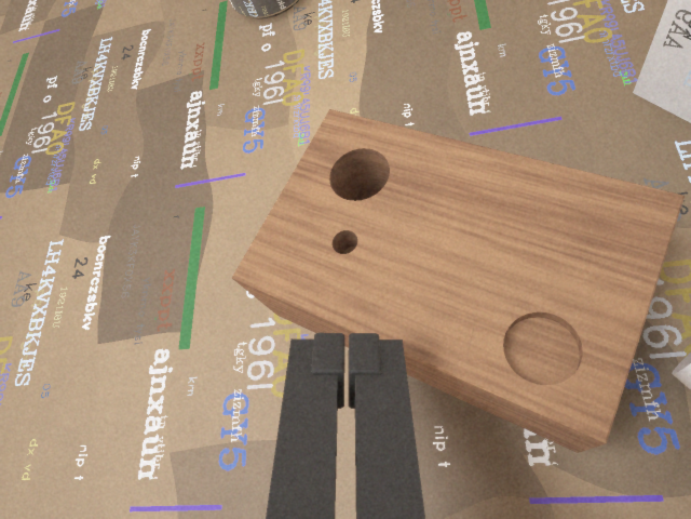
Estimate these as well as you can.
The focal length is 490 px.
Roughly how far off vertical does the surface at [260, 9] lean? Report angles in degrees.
0
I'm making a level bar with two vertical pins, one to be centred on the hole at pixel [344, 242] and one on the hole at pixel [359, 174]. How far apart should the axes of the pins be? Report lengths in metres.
0.03
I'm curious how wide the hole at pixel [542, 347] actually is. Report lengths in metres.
0.02
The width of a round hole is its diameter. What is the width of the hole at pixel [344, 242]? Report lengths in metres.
0.01
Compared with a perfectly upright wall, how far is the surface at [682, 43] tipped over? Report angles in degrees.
0
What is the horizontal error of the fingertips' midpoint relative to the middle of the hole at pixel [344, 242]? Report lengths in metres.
0.04
